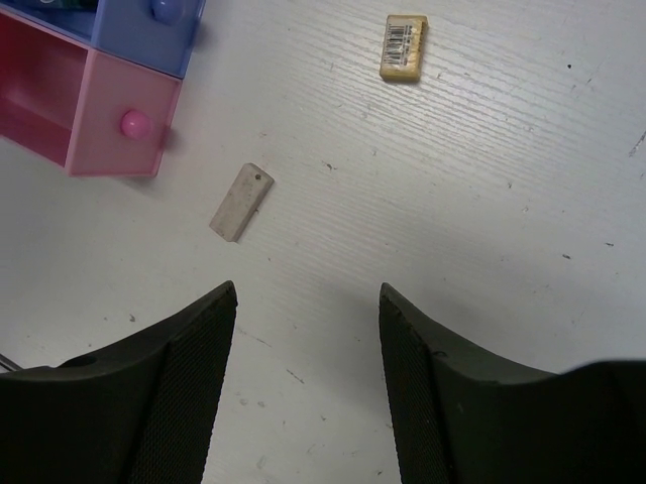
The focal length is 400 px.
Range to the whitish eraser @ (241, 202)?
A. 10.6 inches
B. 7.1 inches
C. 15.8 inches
A
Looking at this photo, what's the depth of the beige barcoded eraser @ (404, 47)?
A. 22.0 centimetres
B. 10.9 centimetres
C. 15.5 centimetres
A
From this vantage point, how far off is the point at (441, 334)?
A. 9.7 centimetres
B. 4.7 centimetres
A
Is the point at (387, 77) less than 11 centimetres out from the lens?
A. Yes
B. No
B
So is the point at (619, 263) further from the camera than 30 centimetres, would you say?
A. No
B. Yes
A
